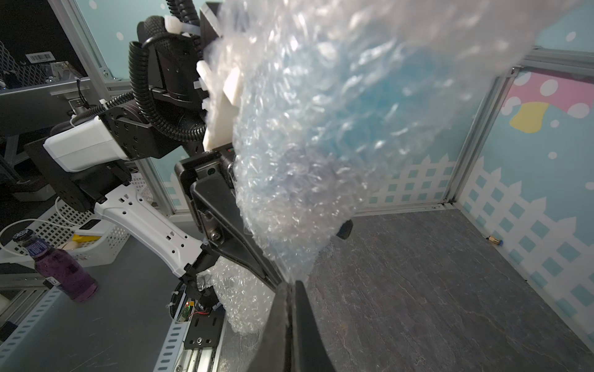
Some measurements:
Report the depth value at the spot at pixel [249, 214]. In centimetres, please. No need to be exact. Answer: 11 cm
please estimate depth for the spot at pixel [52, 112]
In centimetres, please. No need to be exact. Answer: 66 cm
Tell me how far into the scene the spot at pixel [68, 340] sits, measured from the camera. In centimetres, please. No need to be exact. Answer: 46 cm
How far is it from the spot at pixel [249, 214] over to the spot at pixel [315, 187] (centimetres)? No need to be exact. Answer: 5 cm
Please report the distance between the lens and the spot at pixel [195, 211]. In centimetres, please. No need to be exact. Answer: 15 cm
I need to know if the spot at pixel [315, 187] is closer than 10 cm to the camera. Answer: yes
